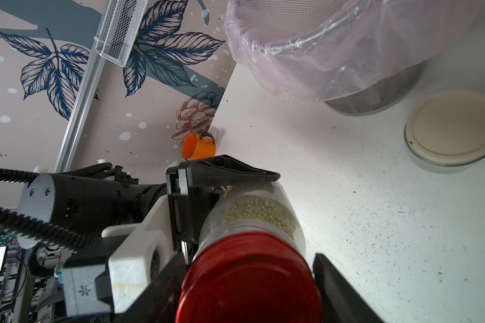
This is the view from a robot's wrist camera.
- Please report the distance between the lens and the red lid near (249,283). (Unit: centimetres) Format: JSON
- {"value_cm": 7.0}
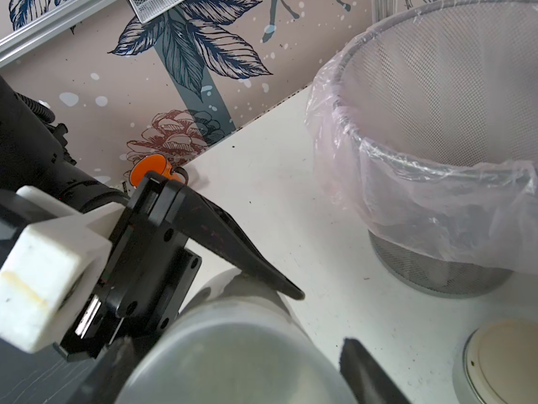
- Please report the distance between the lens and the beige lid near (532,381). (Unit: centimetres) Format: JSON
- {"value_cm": 26.3}
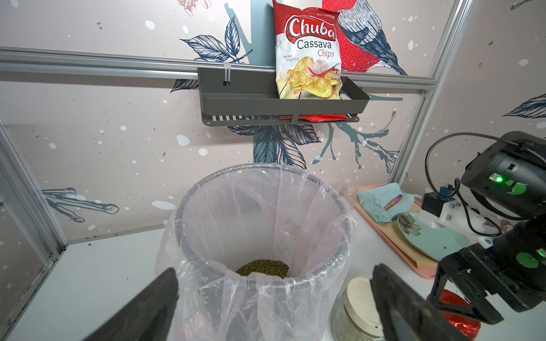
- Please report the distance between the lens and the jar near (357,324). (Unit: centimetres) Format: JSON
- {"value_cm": 30.5}
